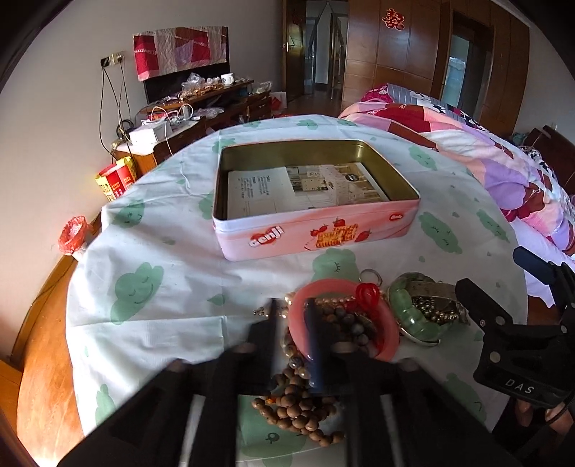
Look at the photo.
Check whether the distance from the camera to the surface at (212,106) is below 190 cm.
1. No
2. Yes
Answer: 2
Which of the two, the surface at (349,300) or the surface at (396,187), is further from the camera?
1. the surface at (349,300)
2. the surface at (396,187)
Answer: 2
Checking: how far is the surface at (394,400) from my camera right now?
1. 6.1 cm
2. 9.2 cm
Answer: 1
What's the z-distance of the surface at (153,187) from the camera?
1. 13.7 cm
2. 25.1 cm
3. 46.0 cm
Answer: 2
